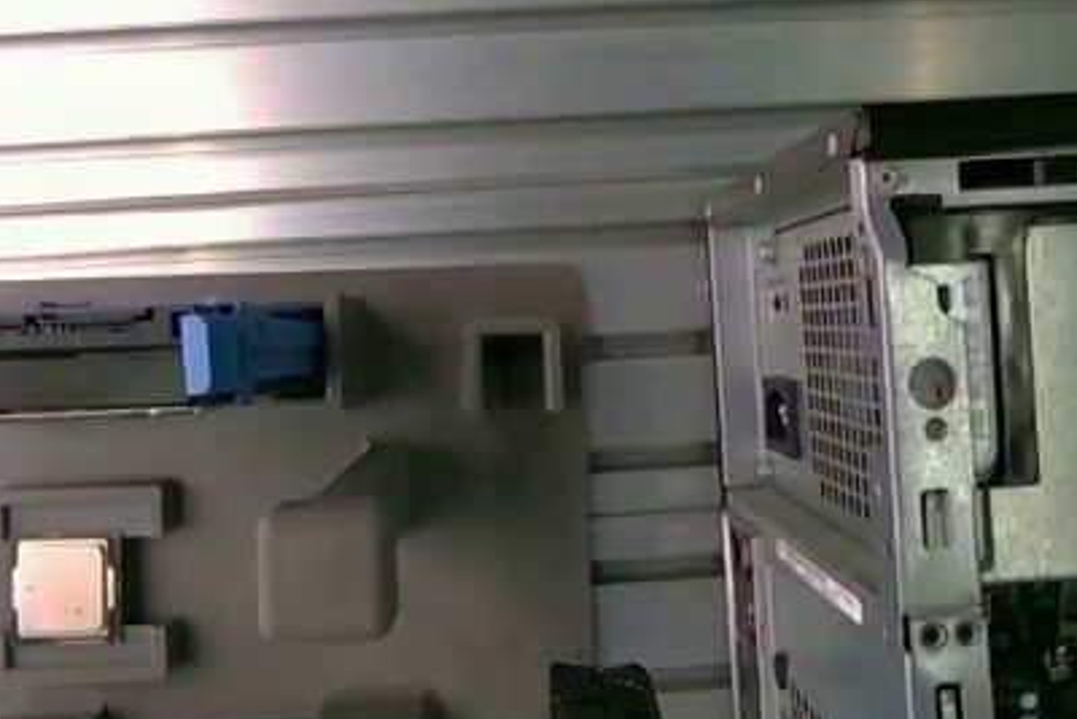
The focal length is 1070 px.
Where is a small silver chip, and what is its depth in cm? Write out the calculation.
Position in the image: (63, 577)
Endpoints: (12, 589), (117, 589)
Apparent size = 117 - 12 = 105 px
Physical size ≈ 3.4 cm
Depth = focal length * physical size / apparent size = 1070 * 3.4 / 105 = 34.6 cm
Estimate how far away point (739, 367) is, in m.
0.367
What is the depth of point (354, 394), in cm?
35.2
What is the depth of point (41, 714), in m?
0.355
